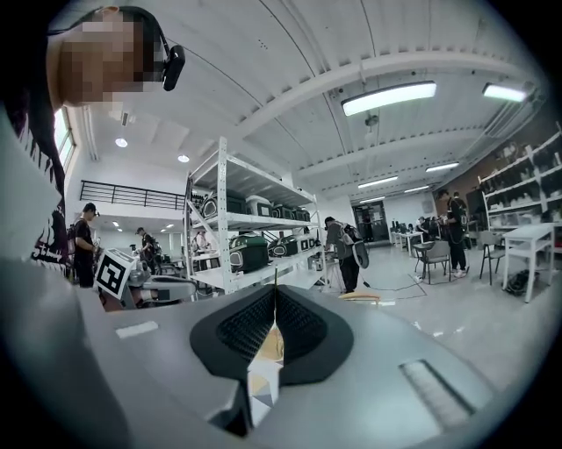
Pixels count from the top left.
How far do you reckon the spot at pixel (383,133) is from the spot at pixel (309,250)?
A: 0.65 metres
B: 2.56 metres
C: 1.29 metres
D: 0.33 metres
B

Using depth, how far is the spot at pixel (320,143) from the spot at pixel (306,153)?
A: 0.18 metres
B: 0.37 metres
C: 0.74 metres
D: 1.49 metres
B

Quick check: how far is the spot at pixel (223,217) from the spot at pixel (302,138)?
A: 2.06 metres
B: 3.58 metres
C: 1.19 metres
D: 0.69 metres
A

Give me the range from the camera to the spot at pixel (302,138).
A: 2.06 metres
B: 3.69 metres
A

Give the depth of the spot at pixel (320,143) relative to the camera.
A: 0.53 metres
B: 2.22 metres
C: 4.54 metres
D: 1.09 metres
B

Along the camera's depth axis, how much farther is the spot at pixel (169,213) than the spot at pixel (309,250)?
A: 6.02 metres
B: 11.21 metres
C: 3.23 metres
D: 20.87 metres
C

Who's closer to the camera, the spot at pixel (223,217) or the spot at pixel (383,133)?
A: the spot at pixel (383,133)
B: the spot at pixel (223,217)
B

